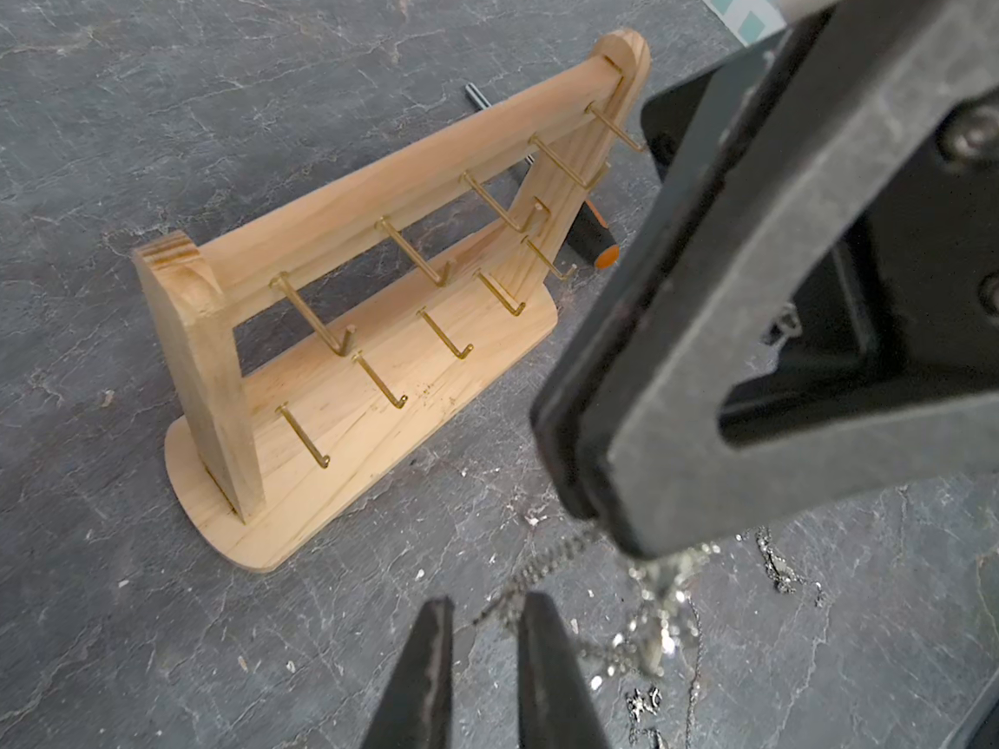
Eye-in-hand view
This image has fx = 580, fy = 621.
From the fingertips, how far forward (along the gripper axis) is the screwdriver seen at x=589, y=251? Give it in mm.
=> 346 mm.
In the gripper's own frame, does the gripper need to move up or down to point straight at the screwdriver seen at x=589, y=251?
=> Down.
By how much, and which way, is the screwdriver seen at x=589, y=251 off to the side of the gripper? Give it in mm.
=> 80 mm to the right.
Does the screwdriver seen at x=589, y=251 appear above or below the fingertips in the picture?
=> Above.
